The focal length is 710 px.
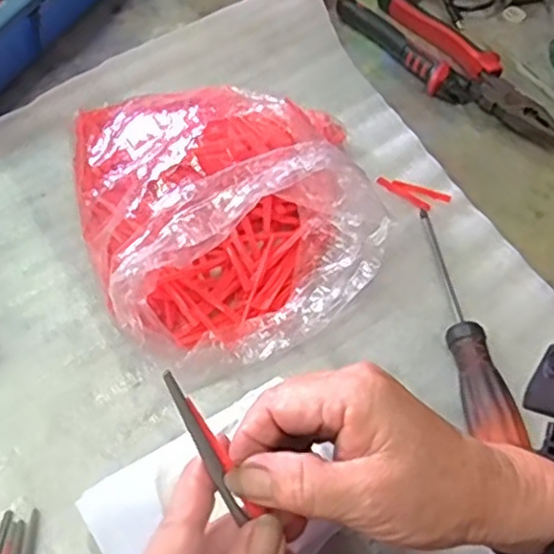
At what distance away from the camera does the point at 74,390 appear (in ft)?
1.40

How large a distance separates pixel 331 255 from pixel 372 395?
0.614 feet

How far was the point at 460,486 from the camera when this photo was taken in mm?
273

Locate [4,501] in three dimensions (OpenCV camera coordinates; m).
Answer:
(-0.151, 0.124, 0.391)

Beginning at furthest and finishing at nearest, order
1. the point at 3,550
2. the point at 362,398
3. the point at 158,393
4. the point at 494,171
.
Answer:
the point at 494,171 → the point at 158,393 → the point at 3,550 → the point at 362,398

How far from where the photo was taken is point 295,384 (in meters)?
0.28

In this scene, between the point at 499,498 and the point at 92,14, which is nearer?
the point at 499,498

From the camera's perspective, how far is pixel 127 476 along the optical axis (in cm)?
36.2

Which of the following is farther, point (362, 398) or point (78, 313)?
point (78, 313)

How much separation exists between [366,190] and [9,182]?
263 millimetres

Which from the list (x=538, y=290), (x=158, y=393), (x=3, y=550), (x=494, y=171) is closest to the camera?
(x=3, y=550)

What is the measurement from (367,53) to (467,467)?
0.44 meters

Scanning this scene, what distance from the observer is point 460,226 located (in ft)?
1.73

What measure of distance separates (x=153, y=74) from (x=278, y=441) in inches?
14.72

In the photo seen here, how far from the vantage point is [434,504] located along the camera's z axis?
27.0cm

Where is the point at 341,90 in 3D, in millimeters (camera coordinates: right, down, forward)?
(55, -158, 597)

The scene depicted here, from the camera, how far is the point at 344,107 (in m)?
0.59

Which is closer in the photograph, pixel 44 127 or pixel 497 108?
pixel 44 127

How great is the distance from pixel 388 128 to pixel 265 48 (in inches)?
5.01

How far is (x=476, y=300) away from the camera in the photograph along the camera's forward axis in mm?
499

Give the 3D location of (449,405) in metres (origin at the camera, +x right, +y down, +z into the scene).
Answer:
(0.107, 0.079, 0.456)

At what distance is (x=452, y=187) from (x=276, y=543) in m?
0.34

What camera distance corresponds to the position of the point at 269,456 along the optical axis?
27.8 cm
